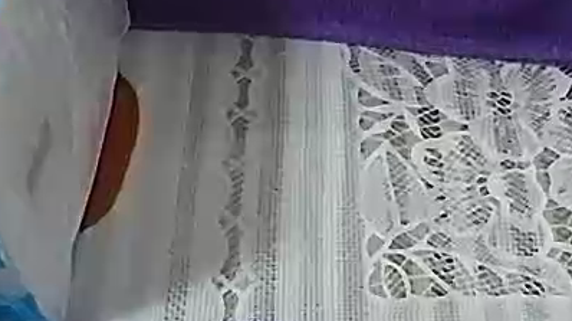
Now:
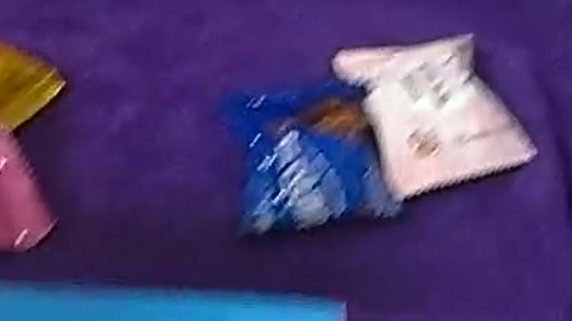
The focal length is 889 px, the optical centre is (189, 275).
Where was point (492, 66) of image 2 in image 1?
out of view
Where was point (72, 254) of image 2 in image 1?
out of view
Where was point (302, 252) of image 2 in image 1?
out of view
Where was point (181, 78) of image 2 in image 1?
out of view
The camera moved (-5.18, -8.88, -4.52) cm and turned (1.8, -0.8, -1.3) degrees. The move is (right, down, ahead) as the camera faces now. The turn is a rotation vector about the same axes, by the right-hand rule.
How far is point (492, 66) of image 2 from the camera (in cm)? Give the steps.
In image 1: out of view, so can't triangulate
Estimated depth ≈ 31.9 cm
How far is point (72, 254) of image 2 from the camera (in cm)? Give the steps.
In image 1: out of view, so can't triangulate
Estimated depth ≈ 29.0 cm
